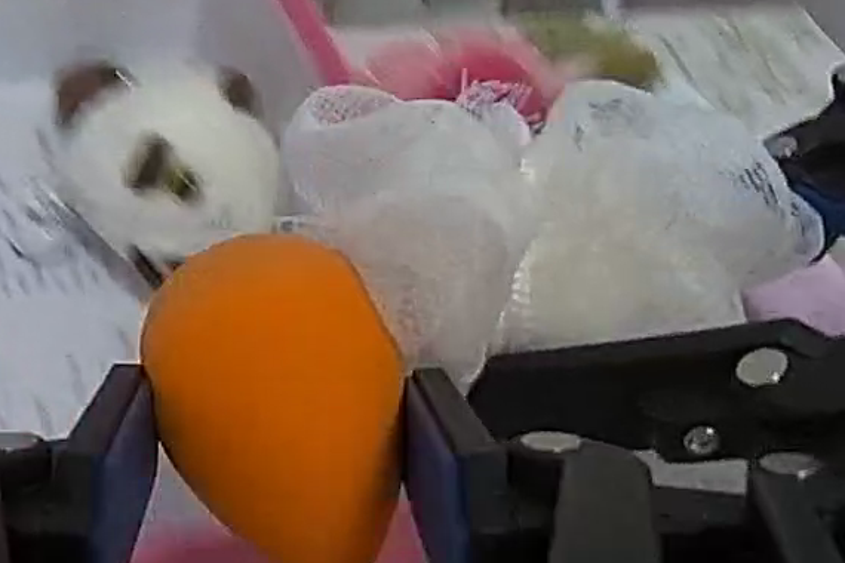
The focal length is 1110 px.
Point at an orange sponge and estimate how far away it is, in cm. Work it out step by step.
Location: (269, 354)
Edges: (156, 404), (399, 416)
Span in pixels = √((399 - 156)² + (416 - 404)²) = 243 px
Real span ≈ 3.3 cm
Depth = focal length · real span / span in pixels = 1110 · 3.3 / 243 = 15.1 cm
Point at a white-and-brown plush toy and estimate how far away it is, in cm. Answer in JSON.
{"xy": [169, 160], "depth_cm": 34.7}
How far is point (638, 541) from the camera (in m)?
0.09
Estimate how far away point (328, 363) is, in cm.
14.1
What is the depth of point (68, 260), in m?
0.39
